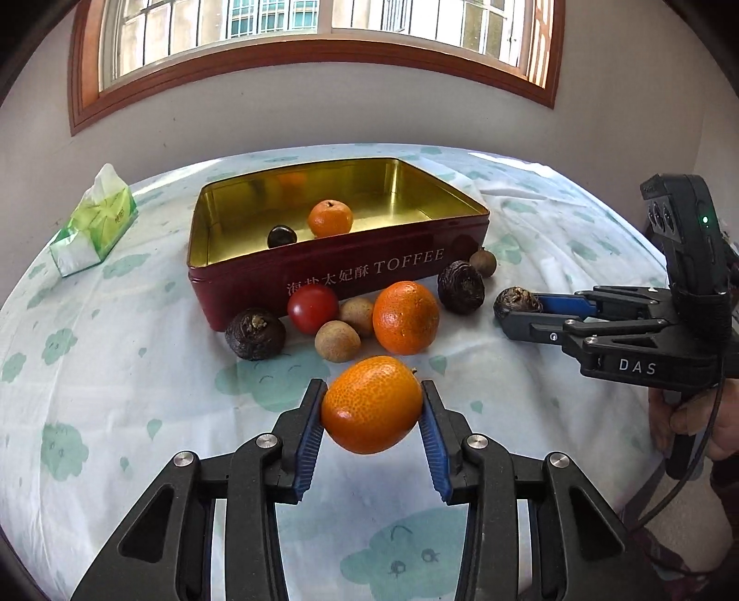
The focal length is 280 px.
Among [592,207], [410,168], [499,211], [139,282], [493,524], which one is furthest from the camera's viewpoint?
[592,207]

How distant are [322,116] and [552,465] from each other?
2.530 ft

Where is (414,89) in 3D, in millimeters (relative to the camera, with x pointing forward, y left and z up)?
(577, -114, 595)

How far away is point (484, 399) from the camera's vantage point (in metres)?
0.147

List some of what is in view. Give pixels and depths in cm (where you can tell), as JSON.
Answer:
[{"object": "tissue pack", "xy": [95, 222]}, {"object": "red tomato", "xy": [313, 309], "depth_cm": 15.9}]

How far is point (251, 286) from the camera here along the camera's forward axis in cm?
16.0

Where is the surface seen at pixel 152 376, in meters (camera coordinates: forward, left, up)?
(0.138, 0.139, -0.040)

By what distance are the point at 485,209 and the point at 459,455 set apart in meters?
0.209

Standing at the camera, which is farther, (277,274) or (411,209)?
(411,209)

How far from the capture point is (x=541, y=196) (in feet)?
1.400

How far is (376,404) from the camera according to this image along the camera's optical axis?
0.095 metres

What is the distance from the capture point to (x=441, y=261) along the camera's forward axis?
221 mm

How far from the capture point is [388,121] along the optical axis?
633mm

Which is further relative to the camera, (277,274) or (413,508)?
(277,274)

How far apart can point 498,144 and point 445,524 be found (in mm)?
976

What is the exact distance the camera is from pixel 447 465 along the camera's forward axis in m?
0.071

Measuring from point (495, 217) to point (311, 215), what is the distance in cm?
20.9

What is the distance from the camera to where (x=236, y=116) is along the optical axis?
518mm
